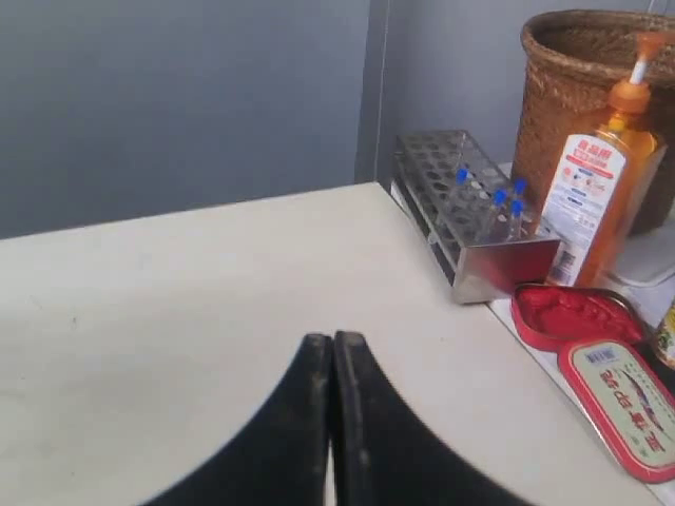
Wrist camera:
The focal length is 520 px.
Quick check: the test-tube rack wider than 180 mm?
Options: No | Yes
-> No
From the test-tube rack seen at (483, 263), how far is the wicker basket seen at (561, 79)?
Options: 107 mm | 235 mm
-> 235 mm
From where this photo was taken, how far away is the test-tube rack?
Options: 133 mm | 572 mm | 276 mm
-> 572 mm
